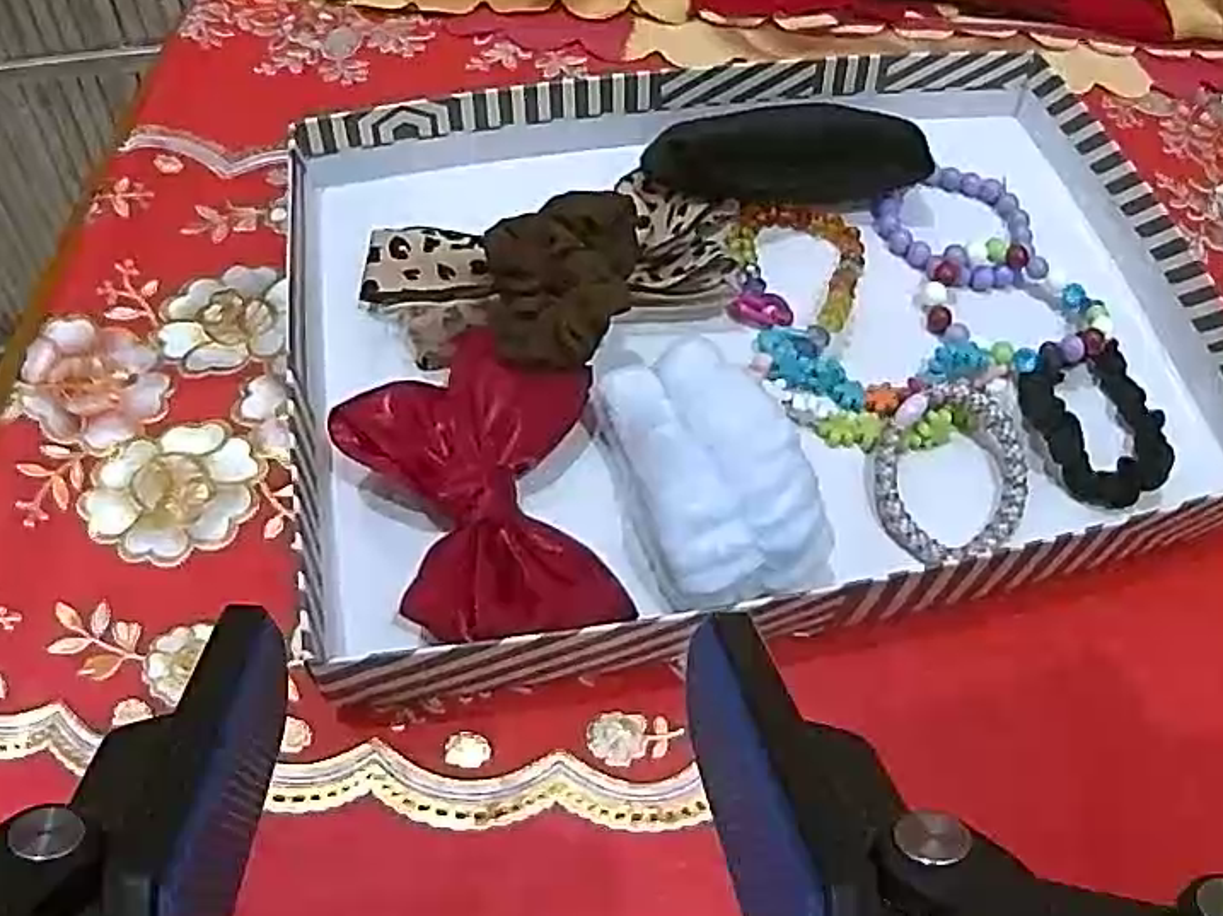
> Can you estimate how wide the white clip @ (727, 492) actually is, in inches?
About 2 in across.
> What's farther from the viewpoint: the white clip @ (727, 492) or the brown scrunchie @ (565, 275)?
The brown scrunchie is further away.
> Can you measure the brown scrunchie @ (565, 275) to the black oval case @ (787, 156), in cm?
Around 11 cm.
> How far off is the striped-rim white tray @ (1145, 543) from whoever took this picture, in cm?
29 cm from the camera.
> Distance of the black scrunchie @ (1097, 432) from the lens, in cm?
About 33 cm from the camera.
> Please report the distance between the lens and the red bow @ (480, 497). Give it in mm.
I'd say 307 mm.
